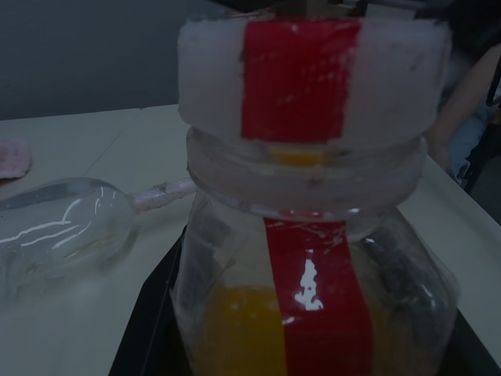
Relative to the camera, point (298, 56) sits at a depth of 0.071 meters.
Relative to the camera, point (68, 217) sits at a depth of 0.204 meters.
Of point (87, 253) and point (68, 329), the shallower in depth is point (68, 329).
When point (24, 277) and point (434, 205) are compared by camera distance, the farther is point (434, 205).
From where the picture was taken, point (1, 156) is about 0.356 meters away.
